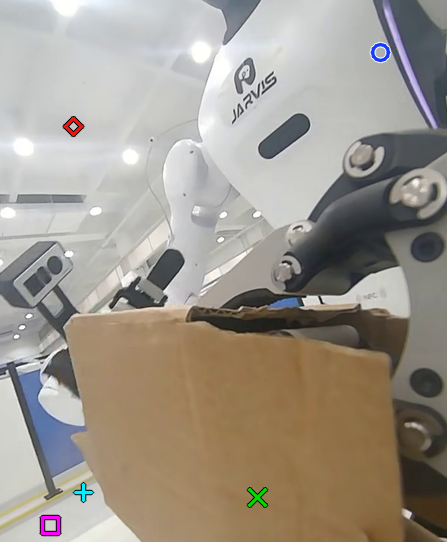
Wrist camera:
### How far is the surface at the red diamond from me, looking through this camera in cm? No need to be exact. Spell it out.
four hundred sixty-five centimetres

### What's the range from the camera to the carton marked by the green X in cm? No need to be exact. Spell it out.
seven centimetres

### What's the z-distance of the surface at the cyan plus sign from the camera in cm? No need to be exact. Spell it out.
two hundred forty-one centimetres

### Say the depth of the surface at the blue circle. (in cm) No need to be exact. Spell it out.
thirty-two centimetres

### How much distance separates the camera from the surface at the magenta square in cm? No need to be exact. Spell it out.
two hundred one centimetres

